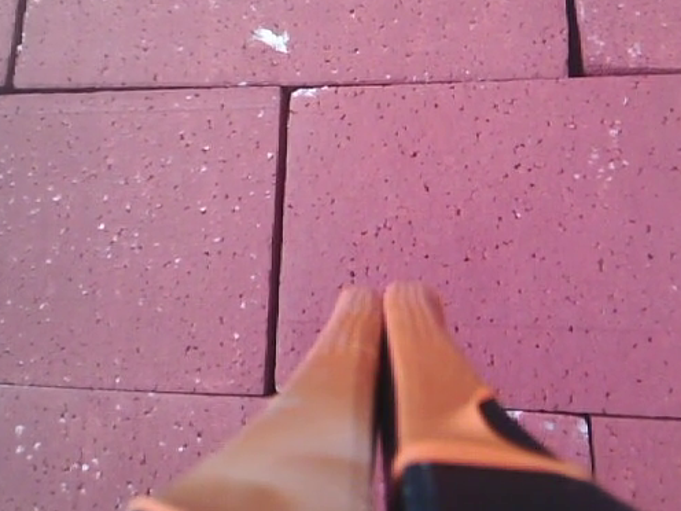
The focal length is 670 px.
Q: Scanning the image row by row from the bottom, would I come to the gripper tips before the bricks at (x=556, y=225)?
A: yes
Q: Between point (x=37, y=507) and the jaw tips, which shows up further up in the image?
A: the jaw tips
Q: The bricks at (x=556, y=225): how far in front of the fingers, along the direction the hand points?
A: 11.7cm
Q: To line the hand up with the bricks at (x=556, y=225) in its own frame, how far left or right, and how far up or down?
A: right by 6.2cm / down by 3.6cm
